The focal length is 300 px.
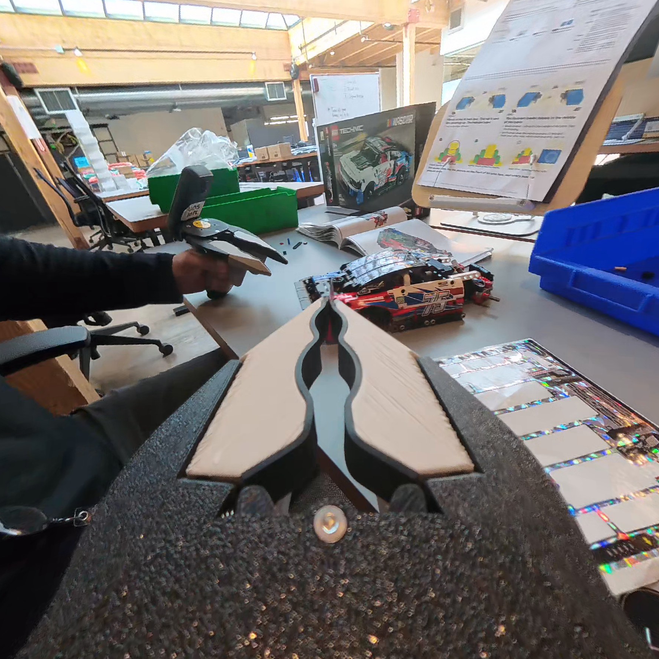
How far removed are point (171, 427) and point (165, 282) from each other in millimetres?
487

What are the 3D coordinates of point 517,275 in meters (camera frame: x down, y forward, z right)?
(-0.086, 0.470, 0.297)

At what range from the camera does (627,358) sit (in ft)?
0.938

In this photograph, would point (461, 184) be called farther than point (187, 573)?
Yes

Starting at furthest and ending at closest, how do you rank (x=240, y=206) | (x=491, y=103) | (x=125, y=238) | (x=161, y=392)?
1. (x=125, y=238)
2. (x=240, y=206)
3. (x=491, y=103)
4. (x=161, y=392)

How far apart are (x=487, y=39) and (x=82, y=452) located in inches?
40.36

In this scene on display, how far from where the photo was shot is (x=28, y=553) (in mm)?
205

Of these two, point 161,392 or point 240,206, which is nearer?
point 161,392

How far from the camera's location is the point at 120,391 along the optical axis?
463 millimetres

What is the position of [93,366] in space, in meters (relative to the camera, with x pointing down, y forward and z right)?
(0.206, 1.700, -1.323)

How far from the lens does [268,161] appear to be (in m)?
3.454

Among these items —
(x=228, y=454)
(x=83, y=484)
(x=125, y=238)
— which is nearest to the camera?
(x=228, y=454)

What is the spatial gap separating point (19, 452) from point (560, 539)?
356mm

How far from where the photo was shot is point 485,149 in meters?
0.617

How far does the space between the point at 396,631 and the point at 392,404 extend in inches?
1.79

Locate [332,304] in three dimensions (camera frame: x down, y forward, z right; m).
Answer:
(-0.011, 0.130, 0.002)

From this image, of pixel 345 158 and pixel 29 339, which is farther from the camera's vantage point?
pixel 345 158

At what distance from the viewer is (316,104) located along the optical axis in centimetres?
314.2

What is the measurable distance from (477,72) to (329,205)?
2.004 ft

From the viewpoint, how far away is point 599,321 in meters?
0.341

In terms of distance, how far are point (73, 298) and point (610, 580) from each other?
2.084ft

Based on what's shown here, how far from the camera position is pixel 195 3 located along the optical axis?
14.147 ft

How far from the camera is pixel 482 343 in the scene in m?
0.334
